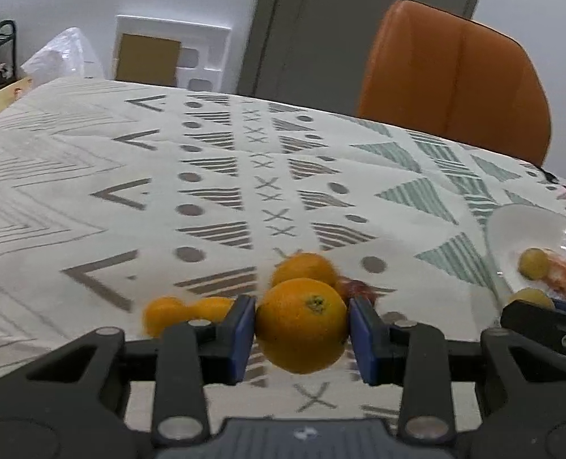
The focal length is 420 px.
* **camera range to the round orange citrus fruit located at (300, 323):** 5.1 in
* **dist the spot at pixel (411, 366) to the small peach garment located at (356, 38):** no small peach garment visible
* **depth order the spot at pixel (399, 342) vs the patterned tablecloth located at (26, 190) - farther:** the patterned tablecloth located at (26, 190)
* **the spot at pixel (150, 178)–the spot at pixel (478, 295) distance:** 10.3 in
